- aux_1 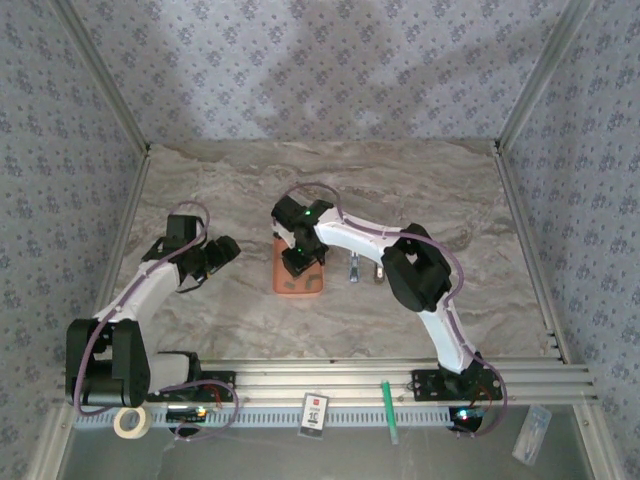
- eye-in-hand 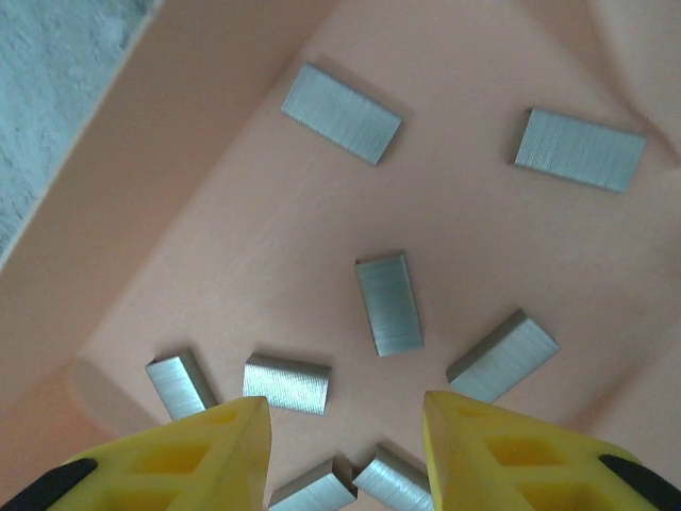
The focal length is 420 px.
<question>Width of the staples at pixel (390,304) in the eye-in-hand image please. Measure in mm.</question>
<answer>Something like 13mm.</answer>
